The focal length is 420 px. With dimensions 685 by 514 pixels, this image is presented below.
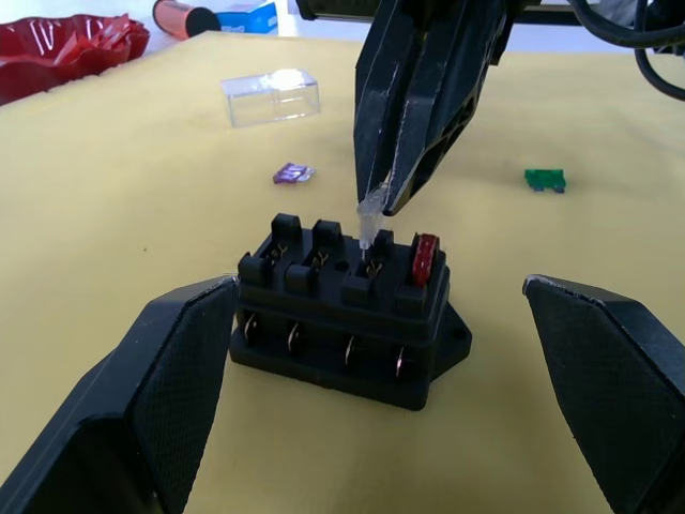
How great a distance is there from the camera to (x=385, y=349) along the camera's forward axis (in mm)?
125

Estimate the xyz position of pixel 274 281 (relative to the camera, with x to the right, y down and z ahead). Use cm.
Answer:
(-2.0, 1.0, 13.2)

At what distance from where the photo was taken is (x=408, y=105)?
11.1 centimetres

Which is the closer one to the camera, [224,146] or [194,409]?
[194,409]

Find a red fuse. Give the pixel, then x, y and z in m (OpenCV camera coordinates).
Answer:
(425,257), at (0.025, 0.003, 0.122)

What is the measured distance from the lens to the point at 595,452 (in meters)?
0.073

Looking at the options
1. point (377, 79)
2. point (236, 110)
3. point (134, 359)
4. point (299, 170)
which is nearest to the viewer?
point (134, 359)

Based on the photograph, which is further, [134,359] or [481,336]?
[481,336]

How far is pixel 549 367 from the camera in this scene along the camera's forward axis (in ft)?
0.300

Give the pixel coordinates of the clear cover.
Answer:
(272, 96)

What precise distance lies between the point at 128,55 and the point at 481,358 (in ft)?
1.663

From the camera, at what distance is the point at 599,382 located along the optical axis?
0.072 m

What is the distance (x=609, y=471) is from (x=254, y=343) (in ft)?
0.331

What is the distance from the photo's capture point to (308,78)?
1.036 ft

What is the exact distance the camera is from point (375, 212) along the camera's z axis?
0.386ft

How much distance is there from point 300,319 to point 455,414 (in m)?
0.053

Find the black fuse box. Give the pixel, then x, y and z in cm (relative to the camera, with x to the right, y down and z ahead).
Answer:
[349,312], at (0.3, 1.9, 12.3)

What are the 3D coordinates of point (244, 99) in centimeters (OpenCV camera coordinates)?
(-6.9, -10.8, 30.7)

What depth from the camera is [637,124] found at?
27.0cm

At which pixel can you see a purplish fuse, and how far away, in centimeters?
(291,174), 23.7 centimeters

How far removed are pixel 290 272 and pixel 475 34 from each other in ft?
0.276
